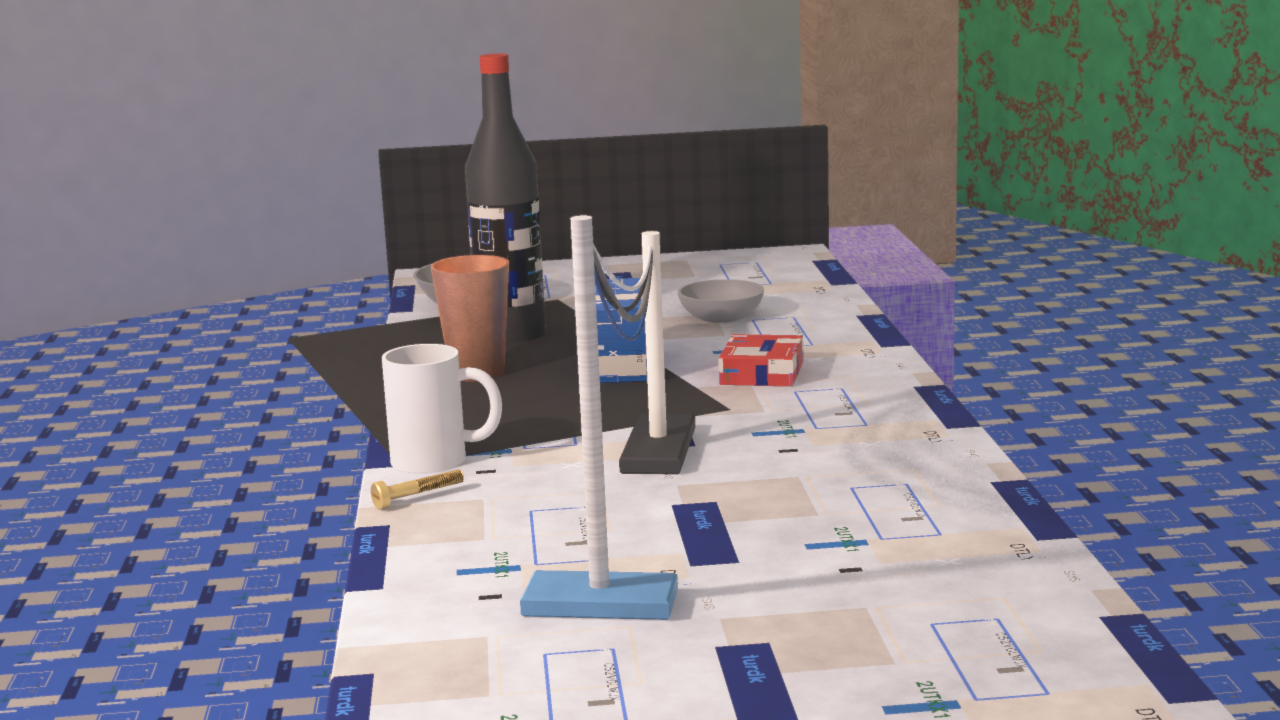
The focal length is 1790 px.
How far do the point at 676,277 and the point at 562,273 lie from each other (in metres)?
0.146

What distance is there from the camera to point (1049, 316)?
437.4cm

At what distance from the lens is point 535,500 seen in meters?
1.461

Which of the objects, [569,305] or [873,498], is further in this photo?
[569,305]

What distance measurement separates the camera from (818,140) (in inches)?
89.66

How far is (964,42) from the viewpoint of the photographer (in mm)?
5500

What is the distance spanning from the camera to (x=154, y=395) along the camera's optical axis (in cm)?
404.1

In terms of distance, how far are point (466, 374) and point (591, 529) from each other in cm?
33.1

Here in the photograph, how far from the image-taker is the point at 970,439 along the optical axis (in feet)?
5.121

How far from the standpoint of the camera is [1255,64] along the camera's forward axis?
4584mm

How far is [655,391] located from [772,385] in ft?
0.721

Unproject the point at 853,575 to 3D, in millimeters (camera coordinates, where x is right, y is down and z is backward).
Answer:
(154, 156, -1292)

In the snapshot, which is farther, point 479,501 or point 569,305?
point 569,305

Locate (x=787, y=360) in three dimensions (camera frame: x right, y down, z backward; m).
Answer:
(0.142, 0.000, -1.718)

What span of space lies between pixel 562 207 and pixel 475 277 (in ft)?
1.792

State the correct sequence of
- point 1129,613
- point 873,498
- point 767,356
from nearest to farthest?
point 1129,613 < point 873,498 < point 767,356

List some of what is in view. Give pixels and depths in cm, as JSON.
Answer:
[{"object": "cup", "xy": [474, 309], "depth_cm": 175.2}, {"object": "bolt", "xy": [412, 487], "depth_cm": 146.2}]

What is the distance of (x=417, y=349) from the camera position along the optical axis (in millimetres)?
1566
